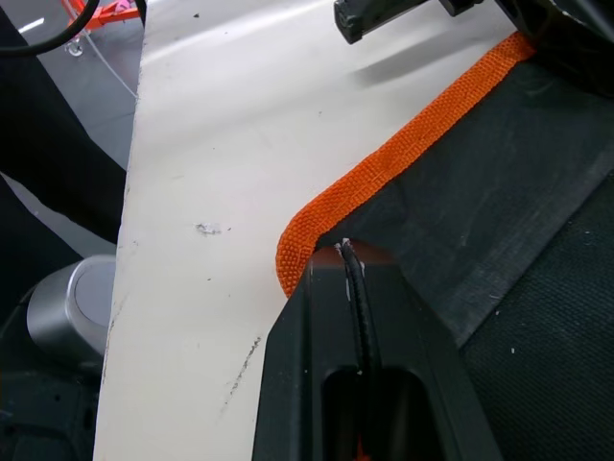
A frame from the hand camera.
what is distance of the orange edging at <385, 168> to the camera
In cm, please.
=> 11.5
what is distance of point <124, 359> to the camera
In cm, please.
=> 11.0
what is distance of point <606, 269> to the camera
In cm, please.
=> 8.6
what is distance of point <585, 105> to the camera
In cm, please.
=> 11.0
what is distance of point <282, 18> to the camera
In cm, please.
=> 20.7
what is distance of point <337, 85> to the camera
In cm, please.
=> 15.6
How far do you reckon point <124, 359> is from point <606, 269>? In cm, please.
=> 12.8
Estimate the true distance between point <431, 146> and the orange edging at <385, 168>. In cm, please.
=> 1.7
